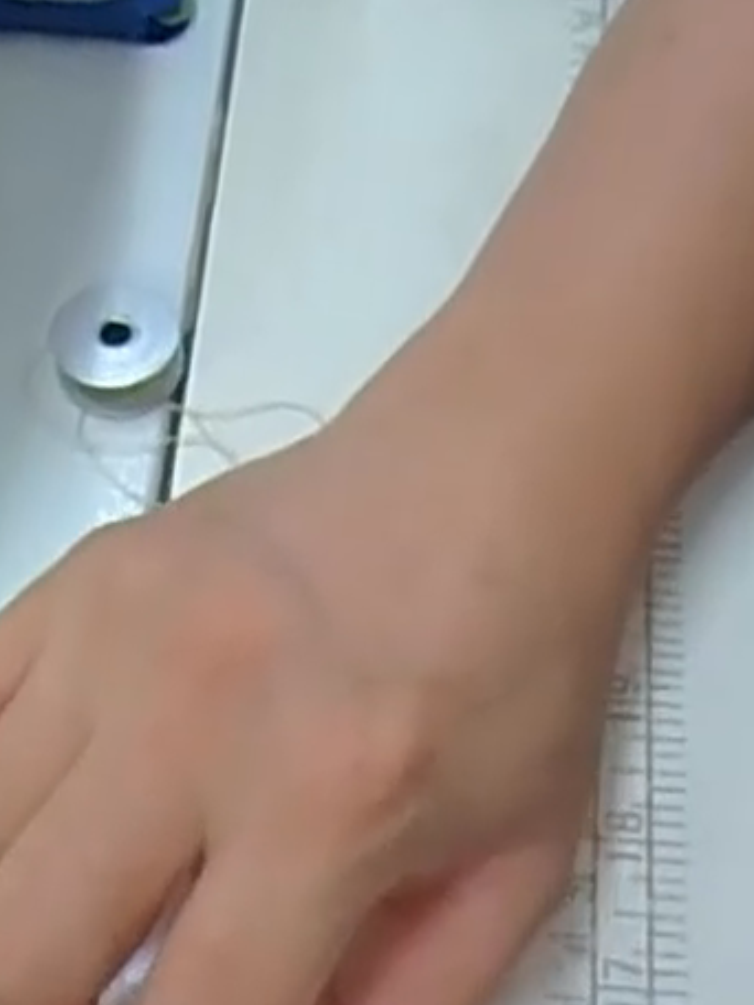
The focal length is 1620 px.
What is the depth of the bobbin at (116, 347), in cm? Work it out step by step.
Edge pixels: (50, 347), (184, 347)
Actual size ~ 2.6 cm
Size in pixels = 184 - 50 = 134 px
Depth = focal length * actual size / size in pixels = 1620 * 2.6 / 134 = 31.4 cm
